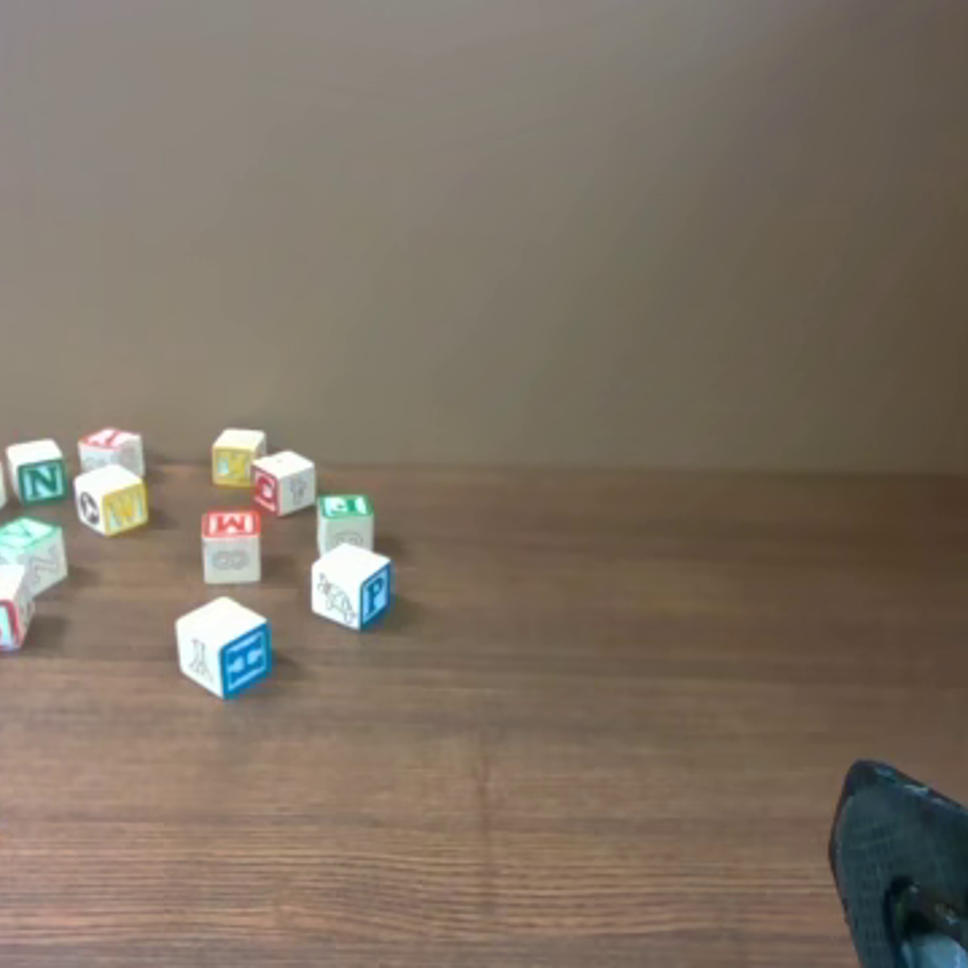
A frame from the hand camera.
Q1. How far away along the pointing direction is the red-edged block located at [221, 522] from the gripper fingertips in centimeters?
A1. 35.8 cm.

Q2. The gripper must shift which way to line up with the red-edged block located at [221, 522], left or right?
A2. Left.

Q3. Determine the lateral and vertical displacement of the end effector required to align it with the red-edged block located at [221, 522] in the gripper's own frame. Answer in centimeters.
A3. Left 10.9 cm / down 15.0 cm.

